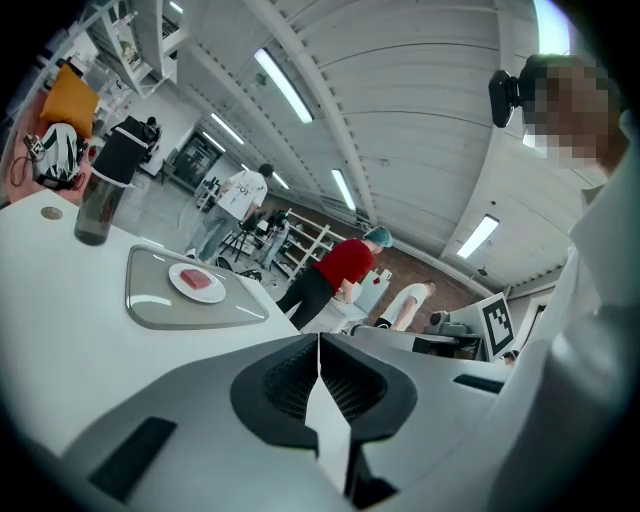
the meat at pixel (x=198, y=281) observed depth: 0.31 meters.
range to pixel (x=251, y=152): 4.65 meters.
farther-by pixel (x=263, y=143) vs pixel (x=438, y=340): 3.71 meters.
pixel (x=219, y=200) depth estimate: 1.63 meters.
